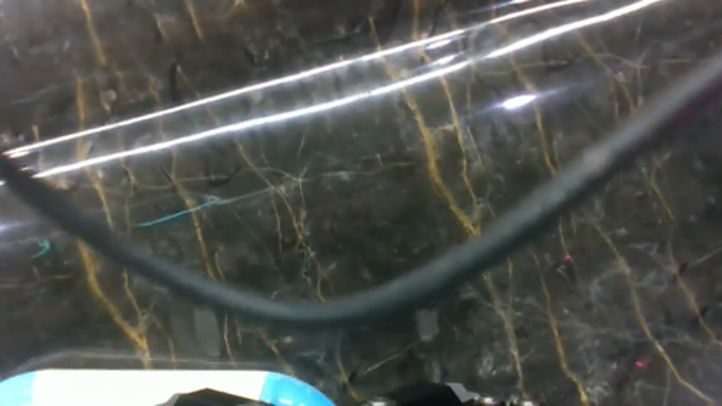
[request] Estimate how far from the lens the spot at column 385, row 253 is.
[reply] 267 mm.
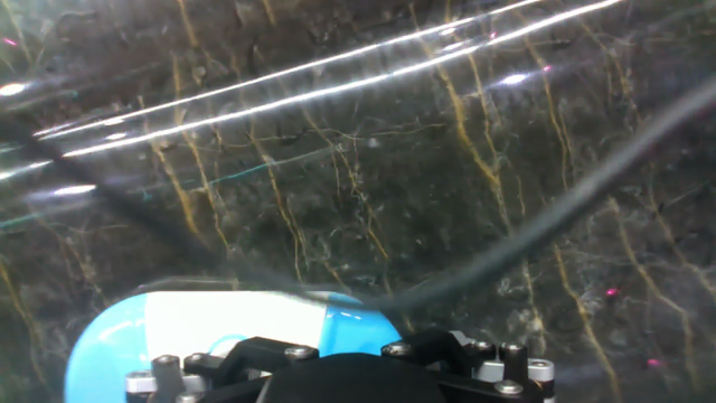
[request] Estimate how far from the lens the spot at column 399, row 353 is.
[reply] 138 mm.
